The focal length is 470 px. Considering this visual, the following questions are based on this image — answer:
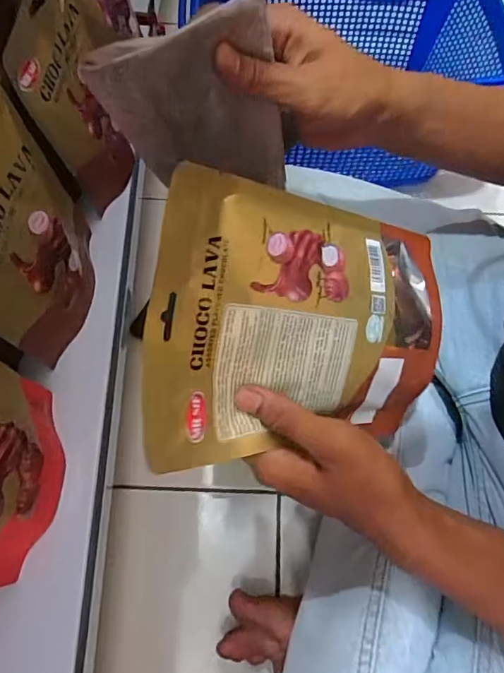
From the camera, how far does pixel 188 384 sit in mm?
289

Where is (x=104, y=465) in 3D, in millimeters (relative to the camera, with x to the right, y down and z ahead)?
(-169, 141, 567)

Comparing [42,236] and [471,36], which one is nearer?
[42,236]

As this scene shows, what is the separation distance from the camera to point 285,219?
29.6 centimetres

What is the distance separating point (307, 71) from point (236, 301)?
0.15 meters

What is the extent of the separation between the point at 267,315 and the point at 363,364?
0.08 meters

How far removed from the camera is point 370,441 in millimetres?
300

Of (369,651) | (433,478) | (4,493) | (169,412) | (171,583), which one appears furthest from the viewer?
(171,583)

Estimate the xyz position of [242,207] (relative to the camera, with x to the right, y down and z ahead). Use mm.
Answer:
(-5, -82, 279)

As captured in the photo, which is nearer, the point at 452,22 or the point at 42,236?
the point at 42,236

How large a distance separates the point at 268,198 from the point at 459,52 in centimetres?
60.3

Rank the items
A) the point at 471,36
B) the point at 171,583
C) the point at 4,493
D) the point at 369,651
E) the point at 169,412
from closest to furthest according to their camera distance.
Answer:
1. the point at 169,412
2. the point at 369,651
3. the point at 4,493
4. the point at 171,583
5. the point at 471,36

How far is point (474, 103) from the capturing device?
0.35m

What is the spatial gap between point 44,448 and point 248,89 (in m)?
0.38

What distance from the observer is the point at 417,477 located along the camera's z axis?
1.450 ft

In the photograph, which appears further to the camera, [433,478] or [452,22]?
[452,22]

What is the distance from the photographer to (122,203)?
564mm

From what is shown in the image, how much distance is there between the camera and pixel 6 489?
0.38 m

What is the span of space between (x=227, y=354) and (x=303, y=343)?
53 millimetres

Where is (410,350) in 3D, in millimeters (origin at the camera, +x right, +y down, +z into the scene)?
(118, 6, 350)

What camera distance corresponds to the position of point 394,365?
34.7 cm

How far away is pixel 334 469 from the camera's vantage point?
295 millimetres

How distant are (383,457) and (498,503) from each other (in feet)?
0.54
